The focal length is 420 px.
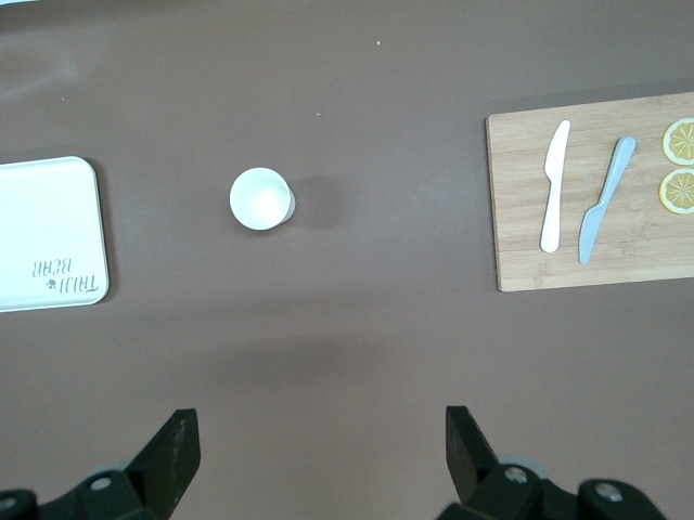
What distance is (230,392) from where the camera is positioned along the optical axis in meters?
0.623

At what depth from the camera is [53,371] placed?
0.645 metres

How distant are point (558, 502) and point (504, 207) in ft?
1.666

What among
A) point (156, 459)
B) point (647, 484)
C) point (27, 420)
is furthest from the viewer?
point (27, 420)

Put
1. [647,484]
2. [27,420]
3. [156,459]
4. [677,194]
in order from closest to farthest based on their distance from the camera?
[156,459] < [677,194] < [647,484] < [27,420]

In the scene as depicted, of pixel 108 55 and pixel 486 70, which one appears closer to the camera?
pixel 486 70

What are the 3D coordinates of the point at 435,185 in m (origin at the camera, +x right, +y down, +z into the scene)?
(0.118, -0.105, 0.579)

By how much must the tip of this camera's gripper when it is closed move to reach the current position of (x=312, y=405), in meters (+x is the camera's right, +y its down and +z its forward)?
(-0.043, 0.151, 0.449)

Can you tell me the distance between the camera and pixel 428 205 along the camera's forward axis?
0.582 meters

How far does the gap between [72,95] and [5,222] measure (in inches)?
8.60

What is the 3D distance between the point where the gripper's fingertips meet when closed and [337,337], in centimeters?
44.3

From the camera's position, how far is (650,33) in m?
0.544

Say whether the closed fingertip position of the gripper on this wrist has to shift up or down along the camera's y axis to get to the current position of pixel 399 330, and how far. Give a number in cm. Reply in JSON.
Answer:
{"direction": "down", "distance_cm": 3.9}

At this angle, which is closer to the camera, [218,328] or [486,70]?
[486,70]

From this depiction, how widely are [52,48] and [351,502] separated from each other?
2.635 ft

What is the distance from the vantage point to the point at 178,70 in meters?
0.600

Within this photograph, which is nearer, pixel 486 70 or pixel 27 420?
pixel 486 70

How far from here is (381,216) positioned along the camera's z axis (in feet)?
1.931

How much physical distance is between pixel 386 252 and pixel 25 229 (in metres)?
0.547

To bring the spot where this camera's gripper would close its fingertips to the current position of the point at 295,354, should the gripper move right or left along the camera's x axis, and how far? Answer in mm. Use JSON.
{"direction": "left", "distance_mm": 68}

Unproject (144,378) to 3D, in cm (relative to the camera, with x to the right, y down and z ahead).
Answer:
(-31.1, 17.8, 63.3)

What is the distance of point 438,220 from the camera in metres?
0.582

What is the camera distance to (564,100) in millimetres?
558

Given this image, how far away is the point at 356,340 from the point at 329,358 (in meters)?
0.047

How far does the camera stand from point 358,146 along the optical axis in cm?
58.5

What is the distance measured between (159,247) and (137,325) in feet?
0.408

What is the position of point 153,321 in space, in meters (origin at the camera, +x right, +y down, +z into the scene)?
(-0.294, 0.089, 0.626)
